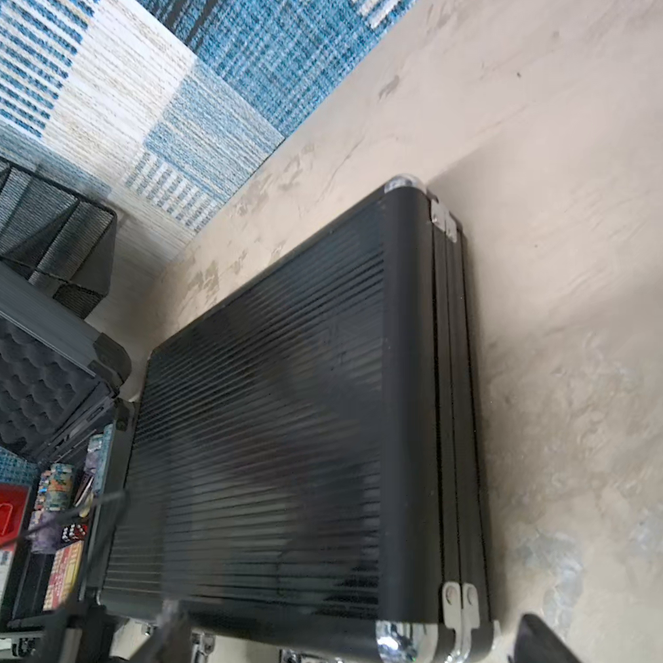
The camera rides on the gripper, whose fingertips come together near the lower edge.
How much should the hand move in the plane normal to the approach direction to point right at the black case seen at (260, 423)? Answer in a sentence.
It's 57 millimetres left and 45 millimetres down in the gripper's frame.
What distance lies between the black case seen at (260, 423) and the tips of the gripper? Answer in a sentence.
The fingertips are 178 millimetres from the black case seen at (260, 423).
